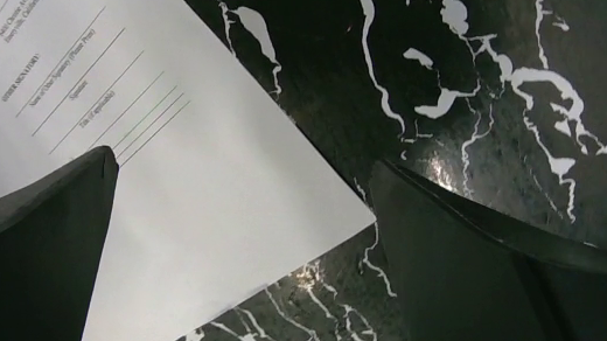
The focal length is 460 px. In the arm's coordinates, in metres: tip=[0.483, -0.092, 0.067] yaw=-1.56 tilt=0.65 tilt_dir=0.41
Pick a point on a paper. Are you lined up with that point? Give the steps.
Paper: pixel (30, 42)
Where the gripper would land, going straight down: (275, 120)
Error right in the image ≈ -0.122 m
Error up in the image ≈ 0.030 m
Image right, in the arm's axes = (cos(yaw), sin(yaw)) = (cos(-1.56), sin(-1.56)) = (0.011, -1.000)
Image up, in the arm's axes = (-sin(yaw), cos(yaw)) = (1.000, 0.011)
Move = error right · image right + error up · image up = -0.122 · (0.011, -1.000) + 0.030 · (1.000, 0.011) = (0.029, 0.122) m
New position = tip + move = (0.483, -0.092) + (0.029, 0.122) = (0.512, 0.030) m
Distance to move = √(0.029² + 0.122²) = 0.125 m
Lined up (within 0.02 m)? 0.125 ≥ 0.02, so no
